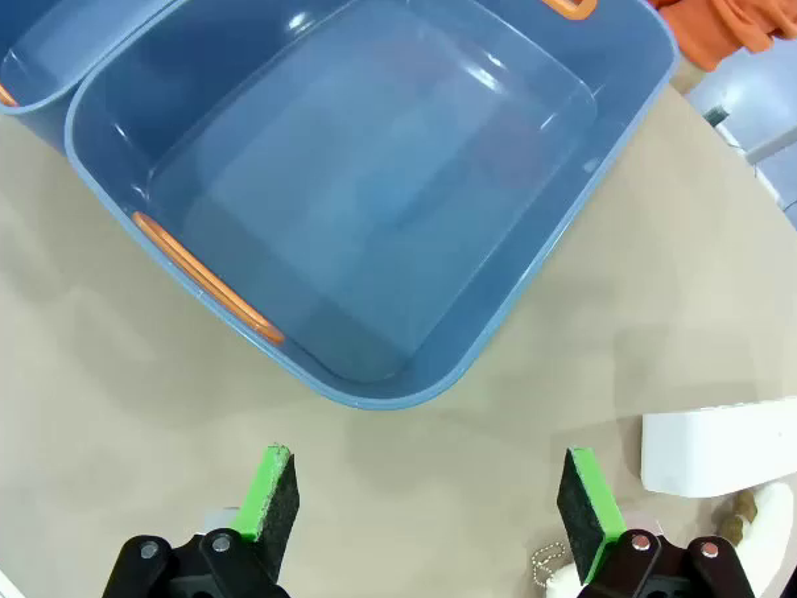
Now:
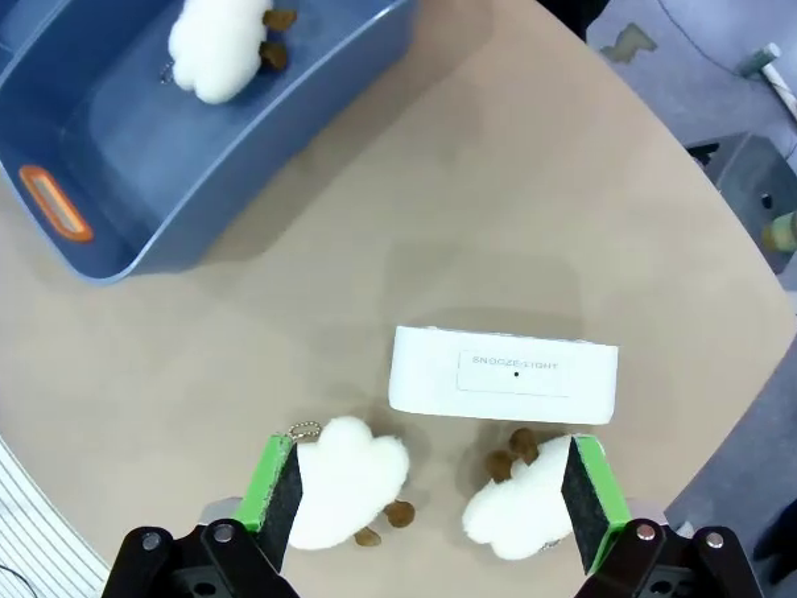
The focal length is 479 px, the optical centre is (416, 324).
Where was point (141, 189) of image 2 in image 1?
[310, 263]
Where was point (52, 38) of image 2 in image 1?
[177, 24]
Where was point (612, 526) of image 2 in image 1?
on the gripper
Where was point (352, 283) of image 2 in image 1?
[595, 366]
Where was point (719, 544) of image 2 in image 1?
on the gripper
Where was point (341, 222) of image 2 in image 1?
[574, 299]
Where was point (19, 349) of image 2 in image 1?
[94, 503]
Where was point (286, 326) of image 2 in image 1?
[531, 427]
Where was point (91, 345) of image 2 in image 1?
[236, 491]
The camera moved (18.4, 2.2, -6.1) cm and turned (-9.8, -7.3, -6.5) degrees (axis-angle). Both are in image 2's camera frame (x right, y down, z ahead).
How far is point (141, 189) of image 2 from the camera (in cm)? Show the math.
In image 1: (310, 263)
Lens distortion: too large to triangulate
Depth ≈ 30.2 cm
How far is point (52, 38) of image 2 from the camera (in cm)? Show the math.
In image 1: (177, 24)
Lens distortion: too large to triangulate
Depth ≈ 21.9 cm
